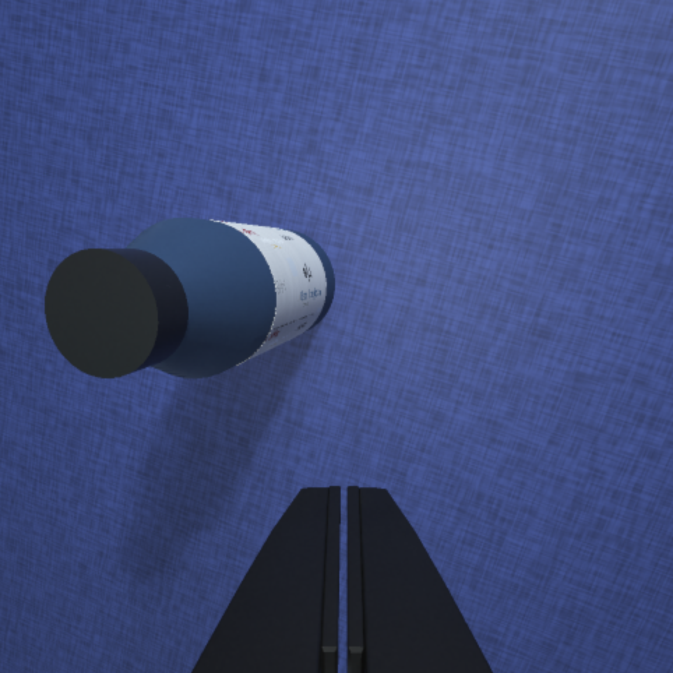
### What's the distance to the spot at pixel column 398, row 270 from the camera position?
8.8 inches

### What depth does the camera see the bottle at pixel column 187, row 298 at?
5.1 inches

### Is the spot at pixel column 616, row 238 in excess of 20 inches from the lens?
nope

### Is the spot at pixel column 39, row 649 located more distant from the camera compared to the spot at pixel column 9, row 222?
yep

### From the viewpoint of this shot, is the spot at pixel column 393, row 306 under 20 inches away?
yep

### Is the distance from the camera to the spot at pixel column 164, row 158 smaller than the distance from the camera to the spot at pixel column 39, row 608?
yep

